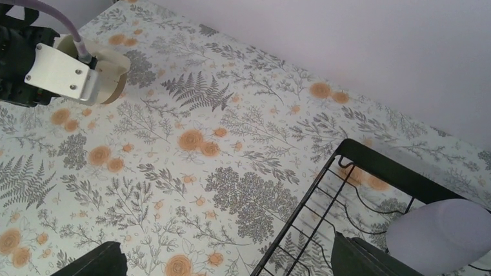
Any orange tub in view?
no
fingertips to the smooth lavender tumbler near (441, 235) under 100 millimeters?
no
